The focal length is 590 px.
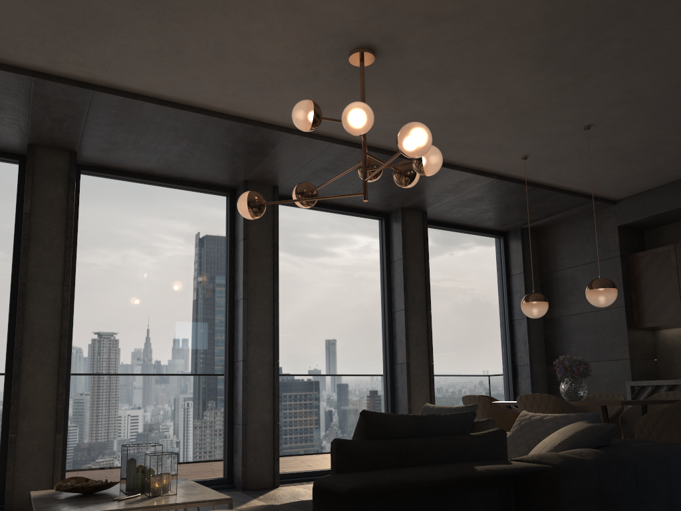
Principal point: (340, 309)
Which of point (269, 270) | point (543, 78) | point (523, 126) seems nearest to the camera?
point (543, 78)

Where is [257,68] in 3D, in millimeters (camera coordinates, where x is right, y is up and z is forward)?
(-563, 1639, 3992)

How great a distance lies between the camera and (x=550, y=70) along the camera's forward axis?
13.4ft

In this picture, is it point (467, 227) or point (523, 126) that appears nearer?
point (523, 126)

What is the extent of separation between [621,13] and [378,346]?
162 inches

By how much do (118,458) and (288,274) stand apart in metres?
2.46

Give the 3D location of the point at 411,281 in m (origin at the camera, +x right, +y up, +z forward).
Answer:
(0.82, 0.33, 6.77)

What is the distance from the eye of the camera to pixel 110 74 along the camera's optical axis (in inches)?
159

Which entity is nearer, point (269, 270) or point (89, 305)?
point (89, 305)

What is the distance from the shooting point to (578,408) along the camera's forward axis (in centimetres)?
408

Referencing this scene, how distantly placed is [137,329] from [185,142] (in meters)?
1.77

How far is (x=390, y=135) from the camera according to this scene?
16.6 feet

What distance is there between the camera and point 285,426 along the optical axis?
19.9 ft

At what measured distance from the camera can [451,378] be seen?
7191mm

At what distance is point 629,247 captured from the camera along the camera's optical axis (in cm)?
690

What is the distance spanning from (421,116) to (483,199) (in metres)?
2.15

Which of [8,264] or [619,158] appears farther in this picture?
[619,158]

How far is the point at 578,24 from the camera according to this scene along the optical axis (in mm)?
3591

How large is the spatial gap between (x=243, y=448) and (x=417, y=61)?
143 inches

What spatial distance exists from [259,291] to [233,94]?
2056mm

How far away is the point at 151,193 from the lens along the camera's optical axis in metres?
5.72

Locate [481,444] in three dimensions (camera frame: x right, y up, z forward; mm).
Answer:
(540, -517, 2254)

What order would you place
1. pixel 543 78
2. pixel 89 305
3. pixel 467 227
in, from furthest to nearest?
1. pixel 467 227
2. pixel 89 305
3. pixel 543 78
